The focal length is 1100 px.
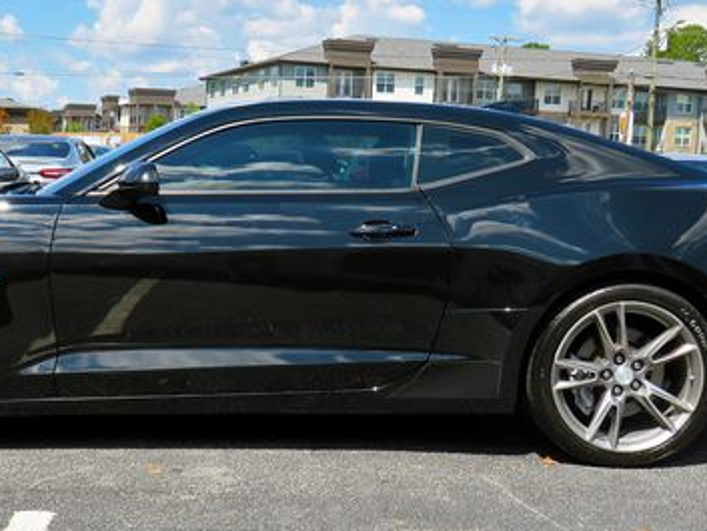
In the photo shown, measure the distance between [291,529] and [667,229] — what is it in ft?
6.63

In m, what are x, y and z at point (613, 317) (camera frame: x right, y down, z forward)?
(1.05, 0.21, 4.56)

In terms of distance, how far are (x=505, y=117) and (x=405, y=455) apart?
4.89 feet

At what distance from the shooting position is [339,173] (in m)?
4.54

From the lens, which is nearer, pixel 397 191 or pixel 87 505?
pixel 87 505

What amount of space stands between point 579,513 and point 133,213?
2.03 metres

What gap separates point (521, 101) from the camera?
18.1ft

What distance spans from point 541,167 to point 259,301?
1308 mm

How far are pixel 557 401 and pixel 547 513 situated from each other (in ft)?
2.25

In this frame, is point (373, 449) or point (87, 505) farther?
point (373, 449)

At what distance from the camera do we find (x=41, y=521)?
3.59 meters

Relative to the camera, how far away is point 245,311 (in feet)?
14.2

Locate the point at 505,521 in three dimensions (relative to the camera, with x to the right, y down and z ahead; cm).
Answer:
(52, 89, 382)

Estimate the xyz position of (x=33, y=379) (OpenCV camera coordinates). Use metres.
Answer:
(-1.26, 0.45, 4.24)

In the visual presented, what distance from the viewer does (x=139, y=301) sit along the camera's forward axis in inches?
168

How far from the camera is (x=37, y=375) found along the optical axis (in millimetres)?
4237

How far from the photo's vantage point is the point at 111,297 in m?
4.26

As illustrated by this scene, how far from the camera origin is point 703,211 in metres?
4.63

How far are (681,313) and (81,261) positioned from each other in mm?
2416

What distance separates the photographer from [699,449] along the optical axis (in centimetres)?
492
